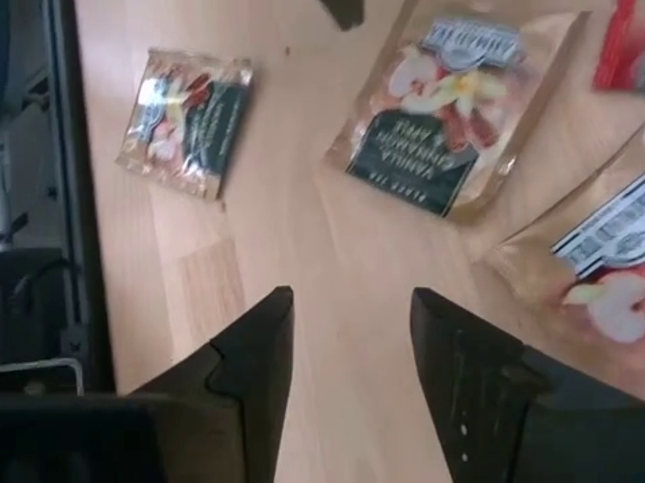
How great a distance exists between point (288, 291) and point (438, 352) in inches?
1.45

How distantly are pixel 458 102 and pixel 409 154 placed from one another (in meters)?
0.03

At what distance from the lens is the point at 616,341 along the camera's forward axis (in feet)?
0.41

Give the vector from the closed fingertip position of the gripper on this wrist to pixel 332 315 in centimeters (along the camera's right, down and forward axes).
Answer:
(-0.5, 1.0, 5.9)

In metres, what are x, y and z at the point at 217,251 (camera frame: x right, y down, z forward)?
(-0.048, 0.005, 0.199)

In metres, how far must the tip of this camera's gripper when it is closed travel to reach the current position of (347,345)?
0.06

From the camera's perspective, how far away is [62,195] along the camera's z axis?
25.7 cm

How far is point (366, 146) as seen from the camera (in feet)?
0.55

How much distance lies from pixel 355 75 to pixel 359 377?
0.12 m

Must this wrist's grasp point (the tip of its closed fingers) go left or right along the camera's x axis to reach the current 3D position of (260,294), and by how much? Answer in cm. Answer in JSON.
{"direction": "left", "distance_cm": 3.5}

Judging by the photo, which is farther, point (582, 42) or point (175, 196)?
point (175, 196)

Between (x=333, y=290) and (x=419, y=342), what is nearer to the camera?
(x=419, y=342)

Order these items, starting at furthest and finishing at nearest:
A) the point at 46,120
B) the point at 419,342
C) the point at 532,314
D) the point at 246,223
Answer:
the point at 46,120 > the point at 246,223 > the point at 532,314 > the point at 419,342

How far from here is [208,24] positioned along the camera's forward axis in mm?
219

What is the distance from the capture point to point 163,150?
0.22 m

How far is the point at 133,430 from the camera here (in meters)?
0.04

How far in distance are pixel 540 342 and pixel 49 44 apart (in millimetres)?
332

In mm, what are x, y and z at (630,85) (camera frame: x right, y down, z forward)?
(92, -47, 130)

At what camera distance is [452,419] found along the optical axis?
8.2cm

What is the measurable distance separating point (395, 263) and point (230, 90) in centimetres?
11.4

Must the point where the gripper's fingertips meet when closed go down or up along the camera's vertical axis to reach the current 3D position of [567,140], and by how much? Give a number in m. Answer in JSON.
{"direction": "up", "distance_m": 0.050}

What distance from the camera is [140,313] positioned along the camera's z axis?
0.717 feet

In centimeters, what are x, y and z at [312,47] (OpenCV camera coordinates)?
(-0.4, -8.3, 18.7)

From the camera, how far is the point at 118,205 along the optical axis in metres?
0.24

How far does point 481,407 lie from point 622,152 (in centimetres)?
10.2

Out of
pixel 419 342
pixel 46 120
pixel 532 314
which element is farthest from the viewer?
pixel 46 120

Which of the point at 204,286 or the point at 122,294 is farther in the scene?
the point at 122,294
